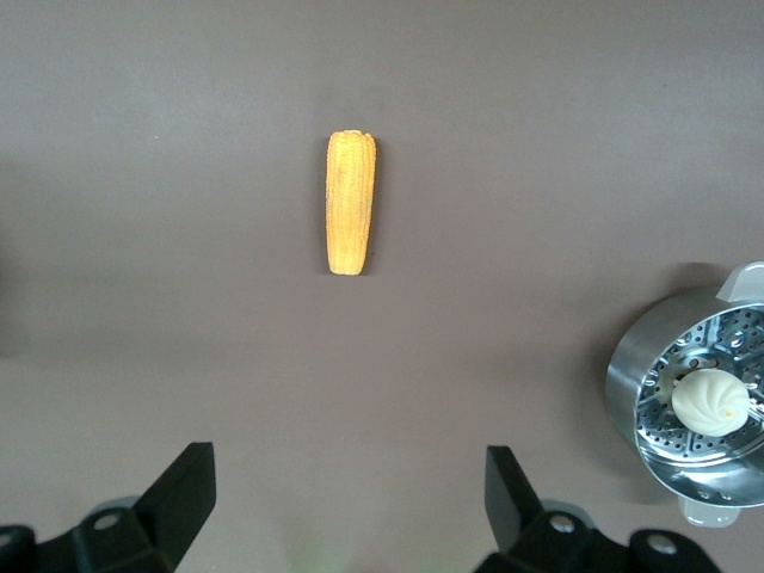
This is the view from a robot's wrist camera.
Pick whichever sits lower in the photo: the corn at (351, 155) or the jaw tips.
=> The jaw tips
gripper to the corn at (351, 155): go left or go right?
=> Left
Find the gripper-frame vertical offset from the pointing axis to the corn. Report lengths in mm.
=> Up by 159 millimetres
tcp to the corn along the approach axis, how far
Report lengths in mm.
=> Roughly 334 millimetres
